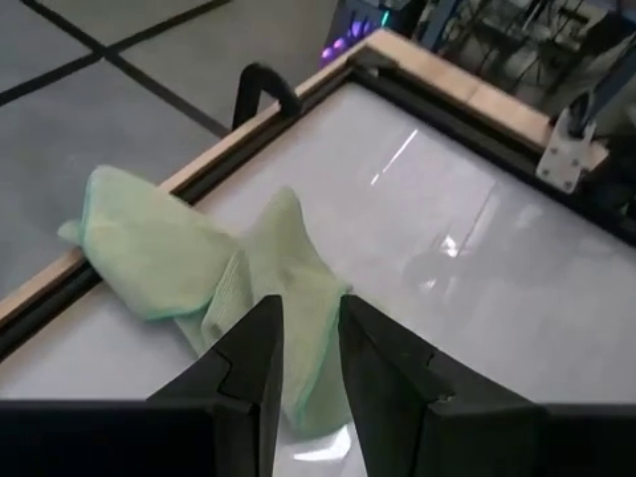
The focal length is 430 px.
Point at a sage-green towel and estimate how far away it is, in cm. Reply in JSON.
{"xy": [188, 273], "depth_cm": 36.6}
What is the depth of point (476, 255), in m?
0.49
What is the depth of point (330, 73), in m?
0.61
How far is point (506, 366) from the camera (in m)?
0.41
